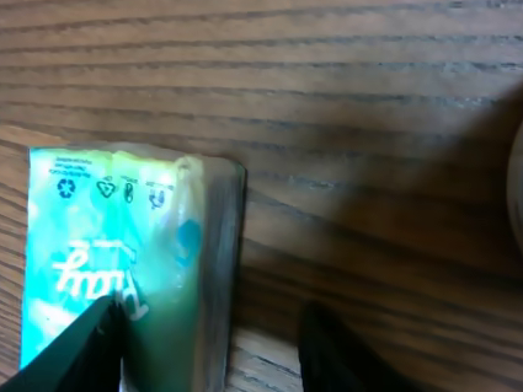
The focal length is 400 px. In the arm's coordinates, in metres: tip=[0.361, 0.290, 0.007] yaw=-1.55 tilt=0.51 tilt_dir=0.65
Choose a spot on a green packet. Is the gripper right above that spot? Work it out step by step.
Green packet: at (126, 259)
Going straight down, the gripper lands at: (221, 317)
Gap right in the picture ≈ -0.017 m
Gap up in the picture ≈ 0.016 m
Picture right, in the arm's axes = (cos(yaw), sin(yaw)) = (cos(-1.55), sin(-1.55)) = (0.021, -1.000)
Picture up, in the arm's axes = (-sin(yaw), cos(yaw)) = (1.000, 0.021)
Move = gap right × picture right + gap up × picture up = -0.017 × (0.021, -1.000) + 0.016 × (1.000, 0.021) = (0.016, 0.017) m
Goal = tip + move = (0.361, 0.290) + (0.016, 0.017) = (0.377, 0.307) m
Distance to move = √(0.016² + 0.017²) = 0.023 m
Lined up (within 0.02 m)? 0.023 ≥ 0.02, so no
